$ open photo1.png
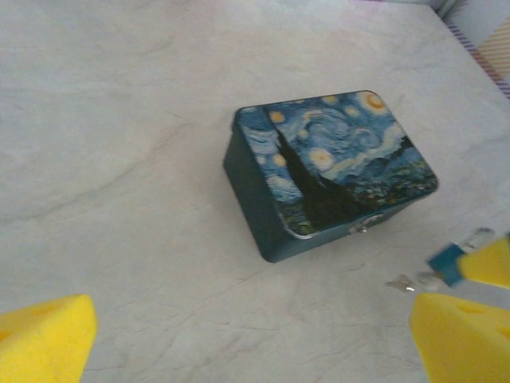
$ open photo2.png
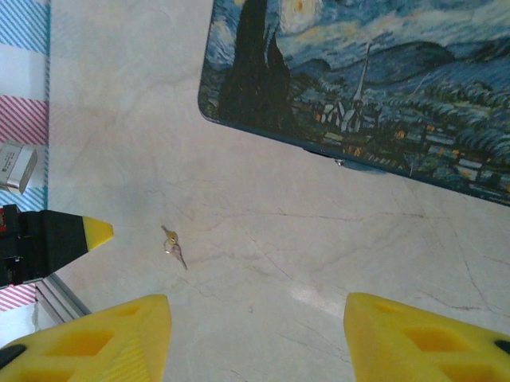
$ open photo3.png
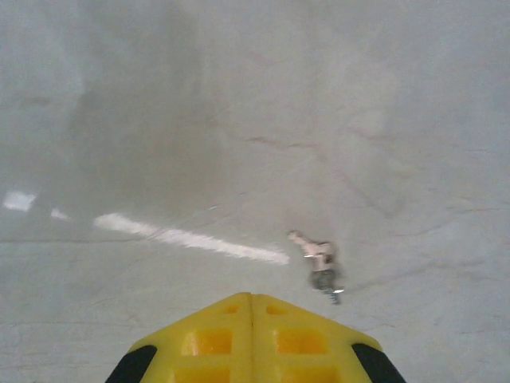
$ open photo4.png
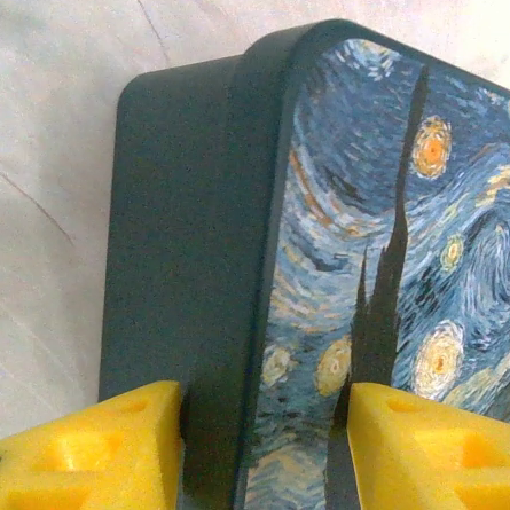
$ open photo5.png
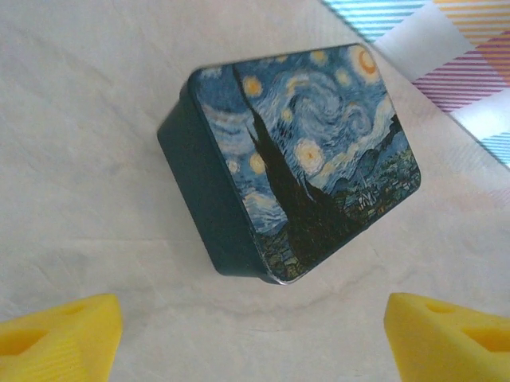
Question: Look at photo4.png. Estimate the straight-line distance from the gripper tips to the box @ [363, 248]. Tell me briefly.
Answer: It measures 38 mm.

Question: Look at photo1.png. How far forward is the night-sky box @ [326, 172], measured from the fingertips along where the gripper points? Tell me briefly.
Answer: Around 180 mm forward.

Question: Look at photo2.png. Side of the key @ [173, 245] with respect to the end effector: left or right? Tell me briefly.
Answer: Hmm, left.

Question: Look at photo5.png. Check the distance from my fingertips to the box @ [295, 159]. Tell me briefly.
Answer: 115 mm.

